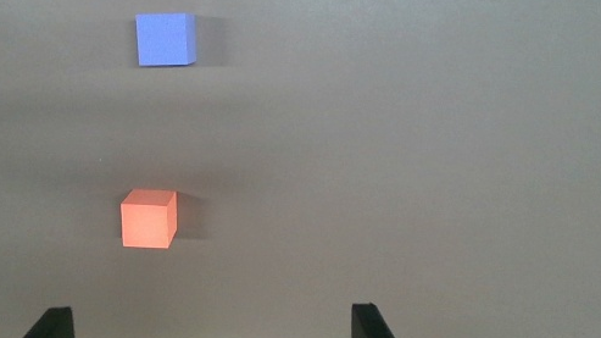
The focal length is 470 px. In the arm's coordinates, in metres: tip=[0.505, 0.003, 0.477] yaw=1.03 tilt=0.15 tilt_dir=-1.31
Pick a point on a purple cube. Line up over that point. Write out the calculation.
Purple cube: at (165, 40)
Where the gripper would land: (269, 106)
Offset right in the image: about -0.120 m
Offset up in the image: about 0.088 m
Image right, in the arm's axes = (cos(yaw), sin(yaw)) = (cos(1.03), sin(1.03)) = (0.515, 0.857)
Image up, in the arm's axes = (-sin(yaw), cos(yaw)) = (-0.857, 0.515)
Move = offset right * image right + offset up * image up = -0.120 * (0.515, 0.857) + 0.088 * (-0.857, 0.515) = (-0.137, -0.058) m
Target = tip + move = (0.505, 0.003) + (-0.137, -0.058) = (0.368, -0.055) m
Length of the move = sqrt((-0.137)^2 + (-0.058)^2) = 0.149 m
Lined up already (within 0.02 m)? 0.149 >= 0.02, so no
